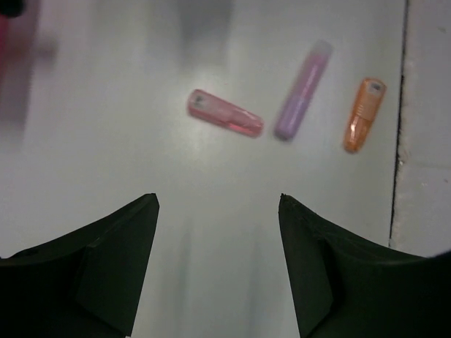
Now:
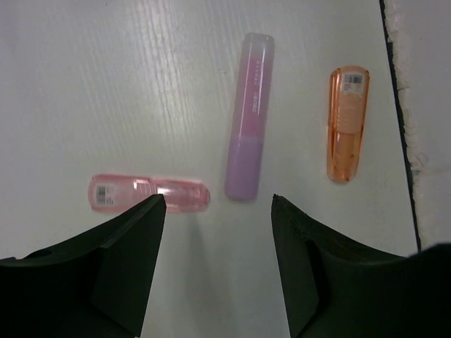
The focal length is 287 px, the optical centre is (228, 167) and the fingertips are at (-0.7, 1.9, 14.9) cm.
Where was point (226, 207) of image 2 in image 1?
[272, 139]
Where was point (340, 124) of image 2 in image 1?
[361, 111]
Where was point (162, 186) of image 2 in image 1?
[235, 112]
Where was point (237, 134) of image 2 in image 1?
[294, 94]
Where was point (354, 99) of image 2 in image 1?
[373, 98]
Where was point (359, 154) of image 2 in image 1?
[366, 137]
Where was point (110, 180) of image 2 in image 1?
[205, 95]
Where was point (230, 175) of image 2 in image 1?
[282, 117]
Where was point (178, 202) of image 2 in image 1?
[242, 125]
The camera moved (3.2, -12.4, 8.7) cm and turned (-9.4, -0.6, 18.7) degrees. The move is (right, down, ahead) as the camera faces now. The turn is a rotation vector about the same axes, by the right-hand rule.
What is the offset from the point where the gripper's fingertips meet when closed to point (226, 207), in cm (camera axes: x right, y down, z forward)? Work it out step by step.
In image 1: (272, 139)
Lens distortion: small
With the camera's turn undone = (272, 139) rotated by (9.4, 0.6, -18.7) degrees = (257, 77)
Disparity in y = 77 - 207 = -130 px
Pixels from centre = 77 - 167 = -90 px
Depth = (focal length × move down - pixels from centre × move ahead) / disparity = (287 × (-12.4) - (-90) × 8.7) / (-130) = (-3558.8 - (-783)) / (-130) = -2775.8 / (-130) = 21.4 cm
Right of the camera = (x - centre x) × depth / focal length = (226 - 228) × 21.4 / 287 = -0.1 cm
Down from the camera = (y - centre y) × depth / focal length = (207 - 167) × 21.4 / 287 = 3.0 cm
Offset = (right, down, depth) - fingertips = (-0.1, 3.0, 21.4) - (-0.7, 1.9, 14.9) = (0.6, 1.1, 6.5) cm
Between the fingers? no
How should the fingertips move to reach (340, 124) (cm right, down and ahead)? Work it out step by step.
In image 1: (361, 111)
Lens distortion: small
With the camera's turn undone = (361, 111) rotated by (9.4, 0.6, -18.7) degrees = (338, 17)
Disparity in y = 17 - 124 = -107 px
Pixels from centre = 17 - 167 = -150 px
Depth = (focal length × move down - pixels from centre × move ahead) / disparity = (287 × (-12.4) - (-150) × 8.7) / (-107) = (-3558.8 - (-1305)) / (-107) = -2253.8 / (-107) = 21.1 cm
Right of the camera = (x - centre x) × depth / focal length = (340 - 228) × 21.1 / 287 = 8.2 cm
Down from the camera = (y - centre y) × depth / focal length = (124 - 167) × 21.1 / 287 = -3.2 cm
Offset = (right, down, depth) - fingertips = (8.2, -3.2, 21.1) - (-0.7, 1.9, 14.9) = (8.9, -5.1, 6.2) cm
Between the fingers? no
